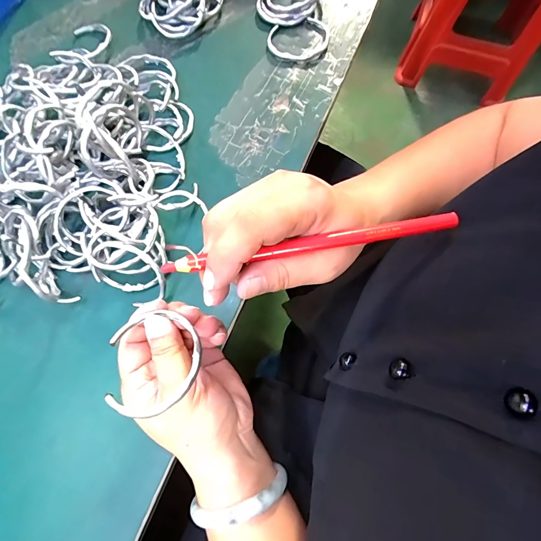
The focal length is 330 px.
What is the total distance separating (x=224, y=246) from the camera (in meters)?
0.157

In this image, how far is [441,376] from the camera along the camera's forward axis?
153 mm

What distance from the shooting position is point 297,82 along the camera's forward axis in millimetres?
352

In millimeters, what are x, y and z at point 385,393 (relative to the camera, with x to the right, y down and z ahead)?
(58, 61, 166)

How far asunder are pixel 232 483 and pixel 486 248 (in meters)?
0.203

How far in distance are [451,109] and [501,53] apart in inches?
7.57

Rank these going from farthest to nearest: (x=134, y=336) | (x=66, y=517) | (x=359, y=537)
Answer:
(x=66, y=517) → (x=134, y=336) → (x=359, y=537)

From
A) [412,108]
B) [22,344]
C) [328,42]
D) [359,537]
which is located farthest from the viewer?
[412,108]

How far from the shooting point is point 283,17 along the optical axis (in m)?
0.365

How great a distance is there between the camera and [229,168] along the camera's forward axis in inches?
13.05

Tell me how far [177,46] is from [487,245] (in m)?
0.376

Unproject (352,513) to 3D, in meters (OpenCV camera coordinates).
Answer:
(0.044, 0.132, 0.179)

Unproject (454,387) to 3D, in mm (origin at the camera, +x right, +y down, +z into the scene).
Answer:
(82, 52, 147)

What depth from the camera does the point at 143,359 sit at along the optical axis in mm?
221

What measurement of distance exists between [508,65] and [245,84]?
118.0 cm

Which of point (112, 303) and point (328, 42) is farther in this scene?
point (328, 42)

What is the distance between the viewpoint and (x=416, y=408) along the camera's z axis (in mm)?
150

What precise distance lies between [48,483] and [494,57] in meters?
1.466

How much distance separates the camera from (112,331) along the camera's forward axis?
0.985ft

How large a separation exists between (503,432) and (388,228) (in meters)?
0.106

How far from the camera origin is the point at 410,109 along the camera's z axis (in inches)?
44.94

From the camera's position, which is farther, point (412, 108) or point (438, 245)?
point (412, 108)
